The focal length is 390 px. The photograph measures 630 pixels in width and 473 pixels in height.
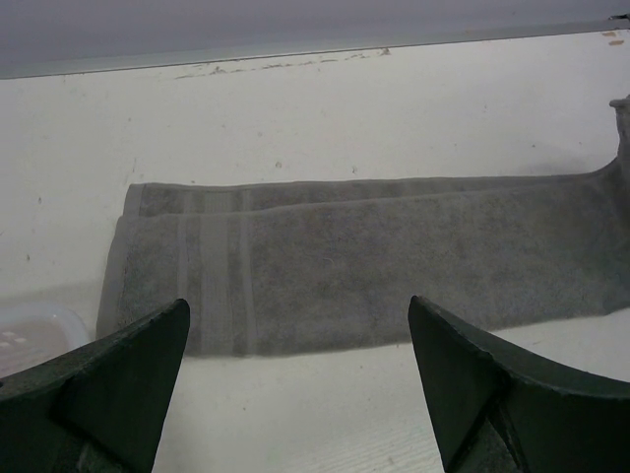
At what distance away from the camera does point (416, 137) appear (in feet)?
1.607

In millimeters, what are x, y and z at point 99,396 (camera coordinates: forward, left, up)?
(85, 50, -35)

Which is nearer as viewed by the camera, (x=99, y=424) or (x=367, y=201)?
(x=99, y=424)

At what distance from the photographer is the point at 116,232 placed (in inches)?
15.41

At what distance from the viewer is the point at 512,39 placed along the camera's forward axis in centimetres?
58.3

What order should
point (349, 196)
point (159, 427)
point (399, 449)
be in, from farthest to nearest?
point (349, 196) → point (399, 449) → point (159, 427)

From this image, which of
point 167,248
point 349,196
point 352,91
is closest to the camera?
point 167,248

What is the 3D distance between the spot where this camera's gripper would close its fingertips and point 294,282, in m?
0.254

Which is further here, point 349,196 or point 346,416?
point 349,196

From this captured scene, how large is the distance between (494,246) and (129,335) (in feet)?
1.419

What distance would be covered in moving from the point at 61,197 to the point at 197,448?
286 mm

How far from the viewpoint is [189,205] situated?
1.355ft

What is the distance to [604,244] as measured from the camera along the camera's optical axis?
1.560 ft

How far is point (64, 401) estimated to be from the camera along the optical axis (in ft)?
0.241

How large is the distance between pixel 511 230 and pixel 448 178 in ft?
0.320

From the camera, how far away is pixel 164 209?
16.05 inches

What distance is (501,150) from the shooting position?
1.651 ft

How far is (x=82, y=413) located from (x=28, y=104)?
0.484 meters

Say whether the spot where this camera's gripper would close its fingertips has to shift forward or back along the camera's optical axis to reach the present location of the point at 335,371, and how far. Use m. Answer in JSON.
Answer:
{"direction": "forward", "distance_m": 0.227}

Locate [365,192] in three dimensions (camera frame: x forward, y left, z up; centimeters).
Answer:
(45.0, -5.2, 5.5)

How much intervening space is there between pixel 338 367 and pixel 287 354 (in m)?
0.051

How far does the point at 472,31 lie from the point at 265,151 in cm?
38.2

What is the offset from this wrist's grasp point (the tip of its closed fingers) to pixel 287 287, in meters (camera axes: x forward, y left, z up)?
(0.250, 0.027, -0.025)

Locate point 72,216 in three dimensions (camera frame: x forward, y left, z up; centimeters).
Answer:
(39.0, 25.6, 2.4)

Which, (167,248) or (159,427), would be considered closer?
(159,427)

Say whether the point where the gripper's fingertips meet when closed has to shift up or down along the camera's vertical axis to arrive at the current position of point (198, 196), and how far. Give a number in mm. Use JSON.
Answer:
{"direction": "up", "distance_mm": 71}

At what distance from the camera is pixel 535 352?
414 mm
